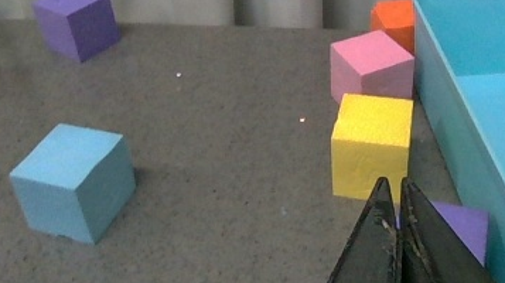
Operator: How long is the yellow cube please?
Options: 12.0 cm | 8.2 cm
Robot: 8.2 cm
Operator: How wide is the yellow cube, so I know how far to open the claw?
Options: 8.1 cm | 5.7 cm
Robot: 5.7 cm
